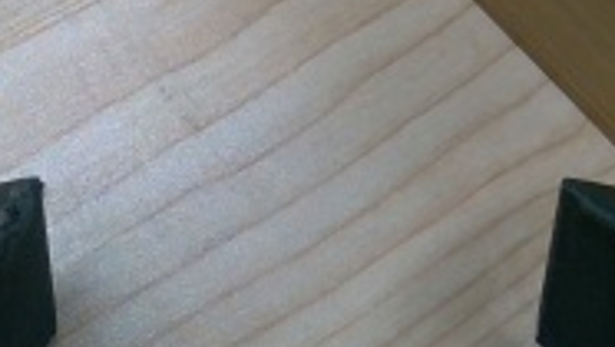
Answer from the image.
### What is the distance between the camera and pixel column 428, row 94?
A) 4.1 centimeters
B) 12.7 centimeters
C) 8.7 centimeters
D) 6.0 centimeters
B

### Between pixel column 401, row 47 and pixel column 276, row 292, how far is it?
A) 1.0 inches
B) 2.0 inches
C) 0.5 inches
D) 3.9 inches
B

